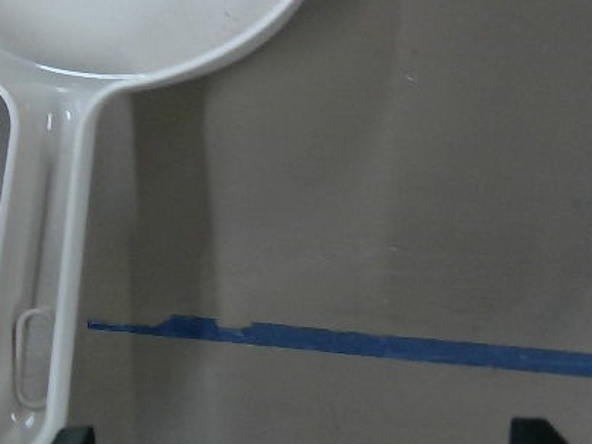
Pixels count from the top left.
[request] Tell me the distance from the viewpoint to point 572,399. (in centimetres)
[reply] 29.0
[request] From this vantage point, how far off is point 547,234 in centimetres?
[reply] 29.0
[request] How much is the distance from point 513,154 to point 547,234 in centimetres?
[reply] 3.6
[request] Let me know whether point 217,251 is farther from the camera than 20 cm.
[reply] Yes
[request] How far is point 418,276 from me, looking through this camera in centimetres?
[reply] 29.2
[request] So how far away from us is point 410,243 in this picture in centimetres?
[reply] 29.2
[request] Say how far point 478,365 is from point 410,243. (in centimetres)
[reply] 5.8
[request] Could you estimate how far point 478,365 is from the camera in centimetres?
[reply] 29.2
